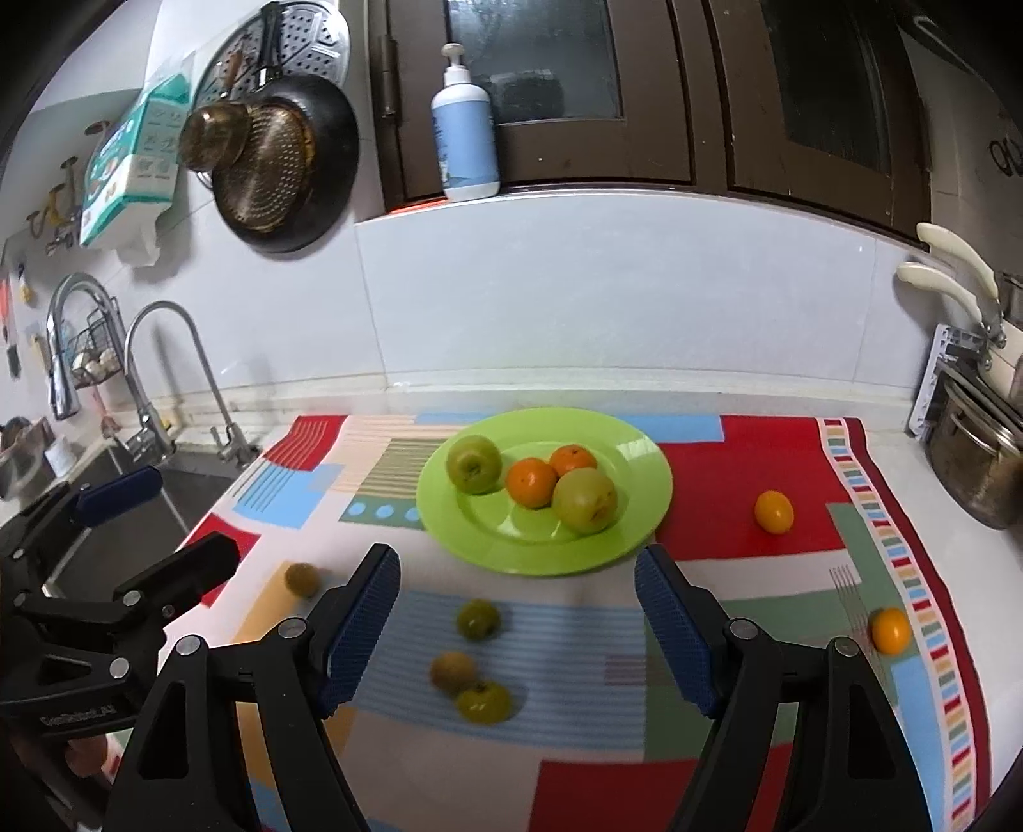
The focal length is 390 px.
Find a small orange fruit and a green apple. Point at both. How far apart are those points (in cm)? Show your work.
Small orange fruit: at (531, 480), depth ≈ 30.6 cm
Green apple: at (584, 504), depth ≈ 26.9 cm
Offset across the image ≈ 3.8 cm
Depth offset = 30.6 - 26.9 = 3.7 cm
Distance = sqrt(offset across the image^2 + depth offset^2) = sqrt(3.8^2 + 3.7^2) = 5.3 cm
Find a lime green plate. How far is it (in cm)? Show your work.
Pixel: (488, 530)
Edges: (417, 491), (671, 491)
Apparent size = 671 - 417 = 254 px
Real size ≈ 21.3 cm
Depth = focal length * real size / apparent size = 390 * 21.3 / 254 = 32.7 cm
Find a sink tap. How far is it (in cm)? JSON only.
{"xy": [236, 448], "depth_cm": 43.9}
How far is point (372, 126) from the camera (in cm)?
33.4
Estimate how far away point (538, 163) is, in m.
0.357
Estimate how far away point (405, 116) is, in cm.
33.4
